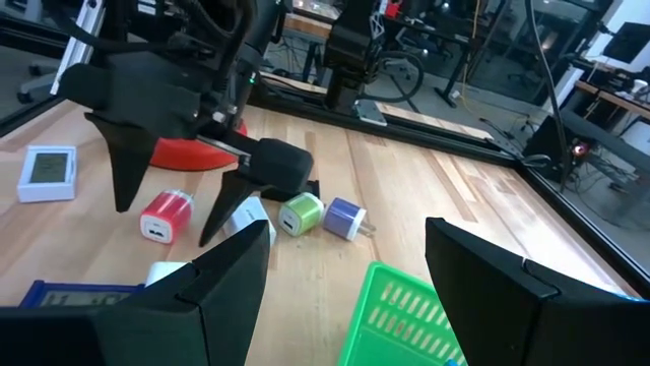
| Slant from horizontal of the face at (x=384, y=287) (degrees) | 74 |
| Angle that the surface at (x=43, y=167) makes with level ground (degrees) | 1 |
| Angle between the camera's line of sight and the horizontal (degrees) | 33 |
